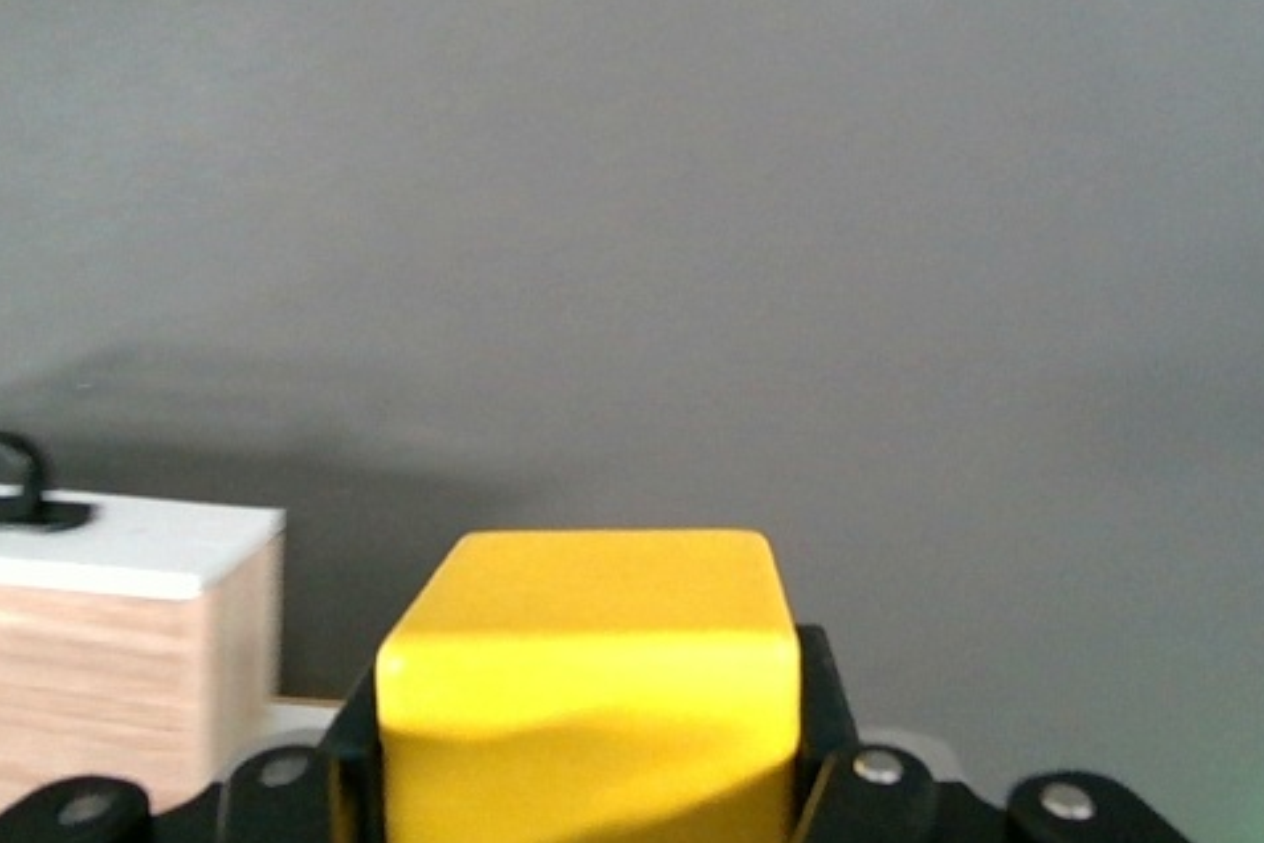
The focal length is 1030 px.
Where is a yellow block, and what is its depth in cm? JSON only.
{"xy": [589, 690], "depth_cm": 13.2}
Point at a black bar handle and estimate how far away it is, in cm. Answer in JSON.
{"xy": [25, 505], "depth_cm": 40.6}
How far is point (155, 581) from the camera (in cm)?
37.3
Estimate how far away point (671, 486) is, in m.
0.55
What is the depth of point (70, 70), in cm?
51.0
